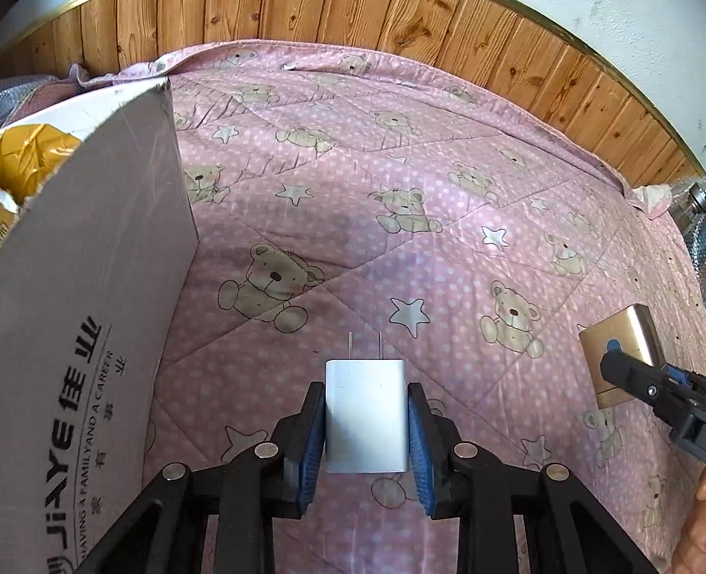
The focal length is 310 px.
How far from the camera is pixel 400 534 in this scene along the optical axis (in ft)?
0.401

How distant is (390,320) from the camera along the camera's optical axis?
0.193 metres

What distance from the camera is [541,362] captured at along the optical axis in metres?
0.197

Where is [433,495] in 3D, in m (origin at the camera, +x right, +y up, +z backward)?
(0.020, -0.052, -0.063)

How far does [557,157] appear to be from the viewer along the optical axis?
44.3 centimetres

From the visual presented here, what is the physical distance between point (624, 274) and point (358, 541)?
1.400 ft

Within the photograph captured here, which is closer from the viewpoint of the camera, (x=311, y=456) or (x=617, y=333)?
(x=311, y=456)

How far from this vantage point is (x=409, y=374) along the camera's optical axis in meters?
0.175

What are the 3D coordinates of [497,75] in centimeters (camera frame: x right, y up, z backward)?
(22.8, 35.0, -37.8)

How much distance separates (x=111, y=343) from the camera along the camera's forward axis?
0.318ft

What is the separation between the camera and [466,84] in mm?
394

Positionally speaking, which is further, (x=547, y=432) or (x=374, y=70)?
(x=374, y=70)

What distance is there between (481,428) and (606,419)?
13.6 centimetres

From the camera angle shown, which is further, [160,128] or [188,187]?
[188,187]

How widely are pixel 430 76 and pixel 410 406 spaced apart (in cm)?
47.9

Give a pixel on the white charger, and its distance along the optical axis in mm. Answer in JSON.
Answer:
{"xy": [365, 416], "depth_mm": 101}

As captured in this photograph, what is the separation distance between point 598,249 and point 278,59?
20.42 inches

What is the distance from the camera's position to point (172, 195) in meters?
0.140
